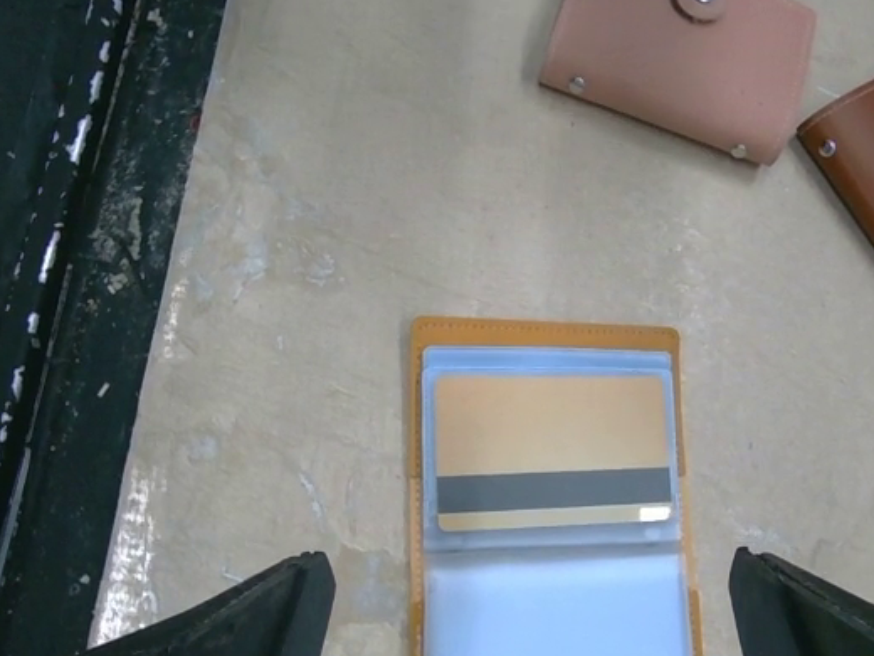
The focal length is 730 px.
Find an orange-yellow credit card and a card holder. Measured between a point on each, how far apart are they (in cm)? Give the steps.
Orange-yellow credit card: pixel (555, 453), depth ≈ 26.4 cm
Card holder: pixel (555, 608), depth ≈ 25.3 cm
Difference across the image ≈ 5.3 cm
Depth difference = 26.4 − 25.3 = 1.1 cm
Straight-line distance = √(difference across the image² + depth difference²) = √(5.3² + 1.1²) = 5.4 cm
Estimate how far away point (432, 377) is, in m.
0.260
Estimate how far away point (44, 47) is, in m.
0.263
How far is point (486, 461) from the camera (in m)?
0.258
